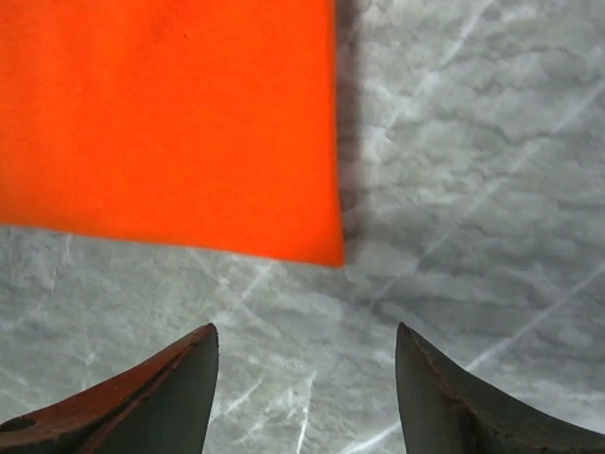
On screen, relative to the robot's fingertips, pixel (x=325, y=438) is lower.
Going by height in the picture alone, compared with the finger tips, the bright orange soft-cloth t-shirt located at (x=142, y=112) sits higher.
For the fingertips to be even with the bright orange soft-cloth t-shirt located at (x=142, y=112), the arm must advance 5.2 centimetres.
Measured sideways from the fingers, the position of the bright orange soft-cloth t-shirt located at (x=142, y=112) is 5.0 centimetres to the left.
